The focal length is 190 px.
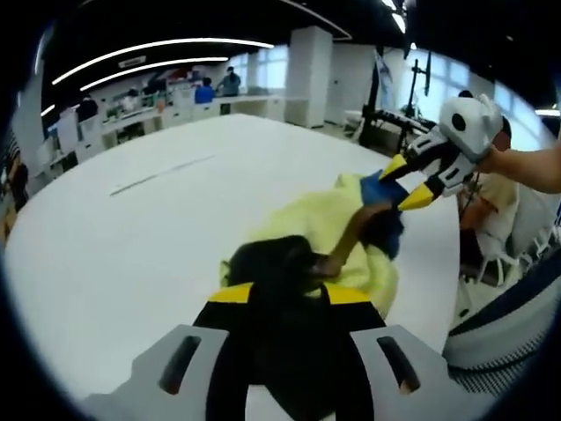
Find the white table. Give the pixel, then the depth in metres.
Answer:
(130,219), 0.239 metres

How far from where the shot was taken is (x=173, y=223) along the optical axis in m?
0.242

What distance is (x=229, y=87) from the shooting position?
3.328 metres

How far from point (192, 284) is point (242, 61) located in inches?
240.82

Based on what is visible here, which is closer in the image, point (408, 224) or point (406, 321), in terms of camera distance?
point (406, 321)

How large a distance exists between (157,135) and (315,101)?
3785 mm

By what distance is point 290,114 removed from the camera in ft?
12.570

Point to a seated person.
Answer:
[491, 202]

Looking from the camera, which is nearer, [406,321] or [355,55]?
[406,321]

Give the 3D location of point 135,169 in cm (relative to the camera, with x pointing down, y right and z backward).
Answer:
(-10.9, -40.1, -38.8)

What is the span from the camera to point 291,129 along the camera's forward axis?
701mm

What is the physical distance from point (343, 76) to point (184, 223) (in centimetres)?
480.6

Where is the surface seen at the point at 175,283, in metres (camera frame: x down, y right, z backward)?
(0.078, -0.114, -0.168)

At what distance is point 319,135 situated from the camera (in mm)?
658

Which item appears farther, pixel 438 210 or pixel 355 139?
pixel 355 139

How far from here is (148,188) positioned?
12.54 inches

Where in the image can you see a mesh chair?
[517,307]

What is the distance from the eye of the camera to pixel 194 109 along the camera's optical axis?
74.34 inches

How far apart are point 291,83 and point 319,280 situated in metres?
4.524

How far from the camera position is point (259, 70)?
4046 millimetres
